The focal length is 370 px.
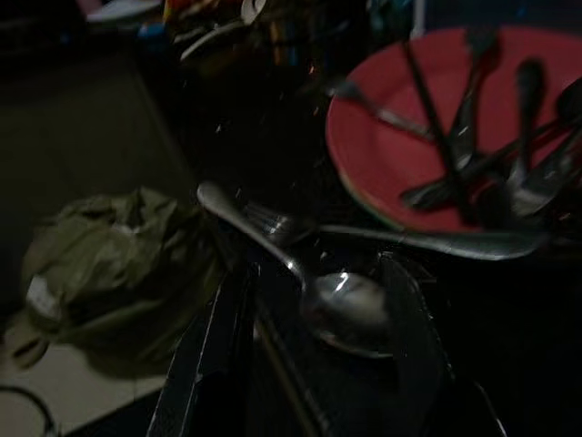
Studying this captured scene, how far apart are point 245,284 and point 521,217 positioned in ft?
0.61

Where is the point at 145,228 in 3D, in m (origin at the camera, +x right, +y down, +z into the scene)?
(-0.354, 0.039, 0.900)

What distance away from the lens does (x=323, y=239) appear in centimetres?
25.2

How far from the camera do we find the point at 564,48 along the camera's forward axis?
10.51 inches

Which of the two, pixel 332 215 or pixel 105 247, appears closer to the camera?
pixel 332 215

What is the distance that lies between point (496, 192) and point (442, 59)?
13.8cm

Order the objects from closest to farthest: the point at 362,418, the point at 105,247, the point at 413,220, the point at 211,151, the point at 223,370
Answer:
the point at 223,370
the point at 362,418
the point at 413,220
the point at 211,151
the point at 105,247

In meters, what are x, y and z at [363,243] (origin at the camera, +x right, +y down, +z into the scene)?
(0.046, 0.019, 0.232)

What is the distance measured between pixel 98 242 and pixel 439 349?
0.92 metres

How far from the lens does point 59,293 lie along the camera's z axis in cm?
84.7

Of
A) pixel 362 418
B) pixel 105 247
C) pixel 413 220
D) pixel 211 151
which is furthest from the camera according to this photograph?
pixel 105 247

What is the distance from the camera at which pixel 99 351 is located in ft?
3.00

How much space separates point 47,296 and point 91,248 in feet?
0.52

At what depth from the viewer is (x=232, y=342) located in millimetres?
76

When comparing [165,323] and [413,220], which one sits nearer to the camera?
[413,220]

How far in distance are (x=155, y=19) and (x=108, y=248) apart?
1.890ft

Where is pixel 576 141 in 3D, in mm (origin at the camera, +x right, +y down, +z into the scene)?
(175, -43, 224)

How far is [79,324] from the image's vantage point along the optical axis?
2.853ft

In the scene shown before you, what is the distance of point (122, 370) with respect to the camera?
3.089ft

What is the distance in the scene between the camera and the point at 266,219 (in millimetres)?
274

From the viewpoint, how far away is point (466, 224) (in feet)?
0.72

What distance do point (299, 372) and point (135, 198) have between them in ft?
3.10
